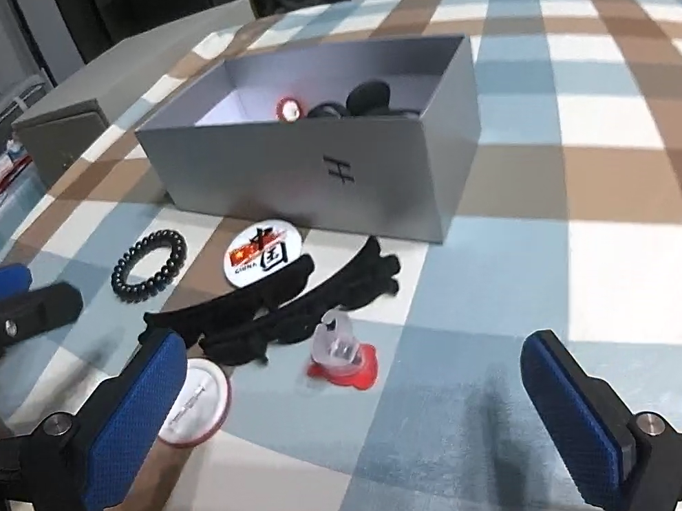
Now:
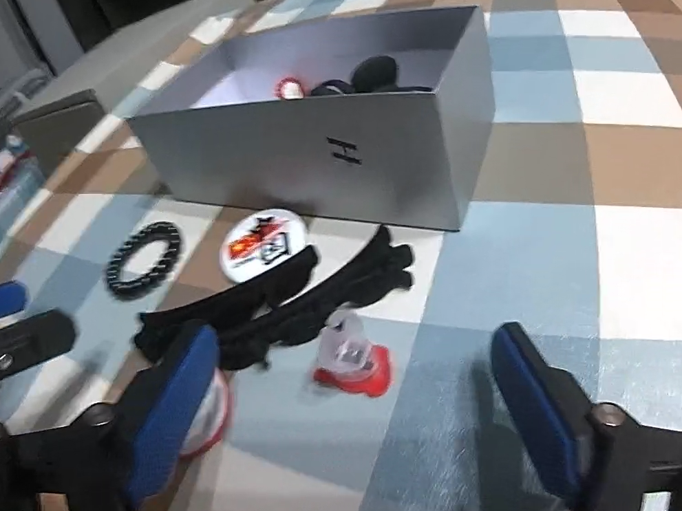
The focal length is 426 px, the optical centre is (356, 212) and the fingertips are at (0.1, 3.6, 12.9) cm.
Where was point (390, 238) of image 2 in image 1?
[379, 248]
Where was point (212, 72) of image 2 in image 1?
[215, 90]
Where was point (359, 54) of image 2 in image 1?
[355, 78]
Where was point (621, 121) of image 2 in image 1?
[599, 142]
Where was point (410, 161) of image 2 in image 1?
[398, 179]
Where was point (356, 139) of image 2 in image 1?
[350, 159]
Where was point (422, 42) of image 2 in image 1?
[412, 68]
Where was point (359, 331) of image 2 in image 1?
[349, 331]
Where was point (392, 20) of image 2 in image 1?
[385, 47]
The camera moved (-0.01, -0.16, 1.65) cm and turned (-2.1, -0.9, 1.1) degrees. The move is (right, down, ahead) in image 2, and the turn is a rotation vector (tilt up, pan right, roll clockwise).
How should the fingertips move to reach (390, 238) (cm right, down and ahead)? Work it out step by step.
Same point in image 1: (379, 248)
Lens distortion: small
Without the rotation = (379, 248) rotated by (2.1, 0.9, -1.1) degrees = (386, 232)
Parallax in y = 232 - 238 = -6 px, too small to triangulate
Depth by eye ≈ 17.0 cm
Right of the camera = (x - centre x) × depth / focal length = (390 - 356) × 17.0 / 426 = 1.4 cm
Down from the camera = (y - centre y) × depth / focal length = (238 - 212) × 17.0 / 426 = 1.0 cm
From the fingertips = (right, down, depth) - fingertips = (1.4, 1.0, 17.0) - (0.1, 3.6, 12.9) = (1.3, -2.6, 4.1) cm
Between the fingers? no
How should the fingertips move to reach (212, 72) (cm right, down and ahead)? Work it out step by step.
Same point in image 1: (215, 90)
Lens distortion: too large to triangulate
Depth by eye ≈ 26.9 cm
Right of the camera ≈ -9.9 cm
Down from the camera ≈ -9.6 cm
From the fingertips = (right, down, depth) - fingertips = (-9.9, -9.6, 26.9) - (0.1, 3.6, 12.9) = (-10.0, -13.2, 14.0) cm
Between the fingers? no
